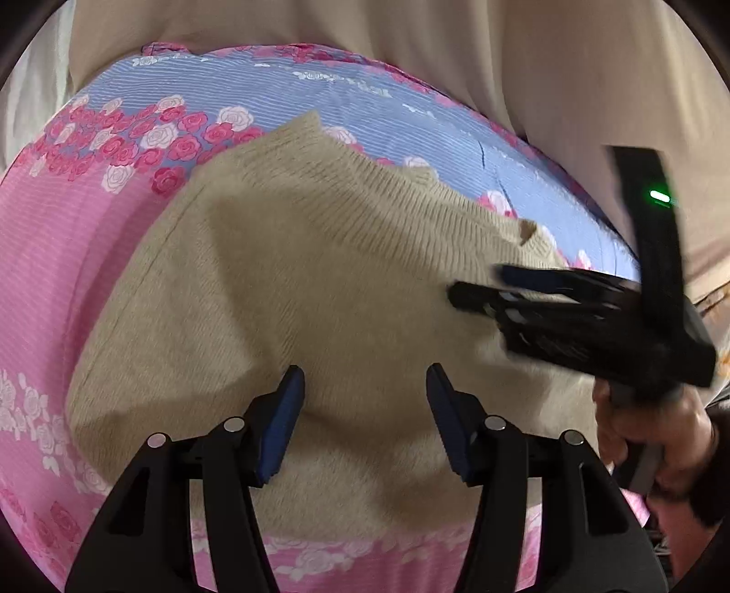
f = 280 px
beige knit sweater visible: Yes.
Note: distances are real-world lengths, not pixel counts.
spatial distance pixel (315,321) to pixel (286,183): 95mm.
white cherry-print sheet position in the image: Can't see any white cherry-print sheet.
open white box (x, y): Not in view.
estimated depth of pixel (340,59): 326mm.
